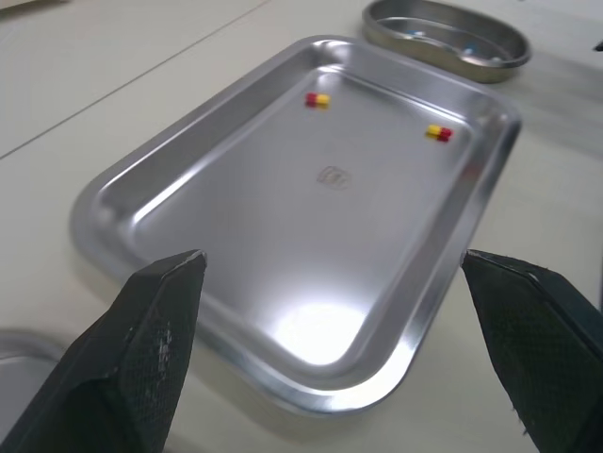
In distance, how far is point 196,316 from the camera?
9.2 centimetres

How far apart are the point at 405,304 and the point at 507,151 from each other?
146 millimetres

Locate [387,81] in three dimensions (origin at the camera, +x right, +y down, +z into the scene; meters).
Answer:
(0.078, -0.136, 0.346)

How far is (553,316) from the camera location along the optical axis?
0.218 ft

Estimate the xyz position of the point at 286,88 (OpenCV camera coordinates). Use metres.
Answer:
(-0.015, -0.124, 0.332)

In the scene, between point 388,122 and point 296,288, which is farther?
point 388,122

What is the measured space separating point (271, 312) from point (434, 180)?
0.16m

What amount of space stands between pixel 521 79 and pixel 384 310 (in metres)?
0.31

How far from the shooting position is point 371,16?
1.337 ft

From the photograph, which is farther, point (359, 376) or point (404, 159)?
point (404, 159)

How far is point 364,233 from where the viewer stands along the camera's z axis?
0.801ft

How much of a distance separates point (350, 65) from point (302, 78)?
1.96 inches

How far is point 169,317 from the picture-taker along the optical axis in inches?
2.87

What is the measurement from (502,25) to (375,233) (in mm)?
319

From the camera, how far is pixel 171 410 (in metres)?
0.07

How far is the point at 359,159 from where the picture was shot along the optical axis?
288 millimetres

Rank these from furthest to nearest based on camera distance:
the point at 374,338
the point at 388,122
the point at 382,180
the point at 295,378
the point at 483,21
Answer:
the point at 483,21 > the point at 388,122 > the point at 382,180 > the point at 374,338 > the point at 295,378

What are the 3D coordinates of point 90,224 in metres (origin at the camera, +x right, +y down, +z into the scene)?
(-0.119, -0.002, 0.207)

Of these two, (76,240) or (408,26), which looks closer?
(76,240)

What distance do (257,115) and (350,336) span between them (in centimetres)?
19.6

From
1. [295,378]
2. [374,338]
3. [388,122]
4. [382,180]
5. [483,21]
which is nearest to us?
[295,378]

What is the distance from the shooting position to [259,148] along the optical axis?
0.943 feet

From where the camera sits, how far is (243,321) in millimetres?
202
